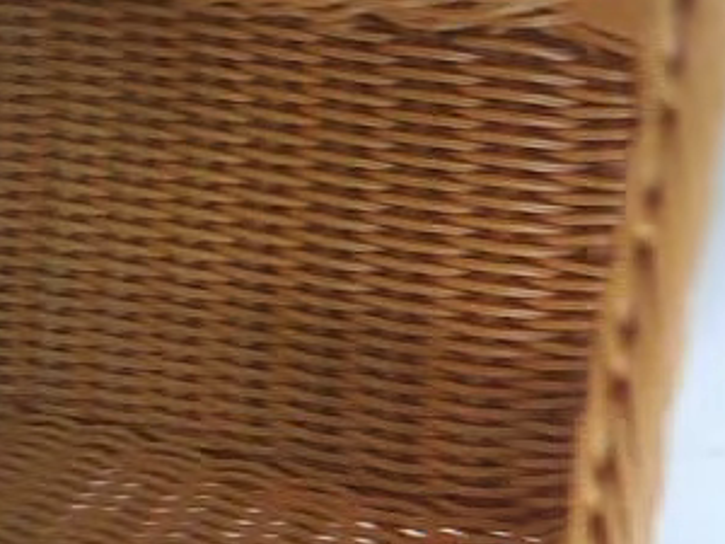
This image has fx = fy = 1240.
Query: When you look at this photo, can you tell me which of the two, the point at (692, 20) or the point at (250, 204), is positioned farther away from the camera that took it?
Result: point at (250, 204)
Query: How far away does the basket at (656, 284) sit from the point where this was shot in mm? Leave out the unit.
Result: 198
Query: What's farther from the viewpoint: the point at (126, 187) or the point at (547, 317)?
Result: point at (126, 187)
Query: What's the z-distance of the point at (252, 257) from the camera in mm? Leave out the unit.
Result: 333
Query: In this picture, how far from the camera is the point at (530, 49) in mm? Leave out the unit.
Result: 294
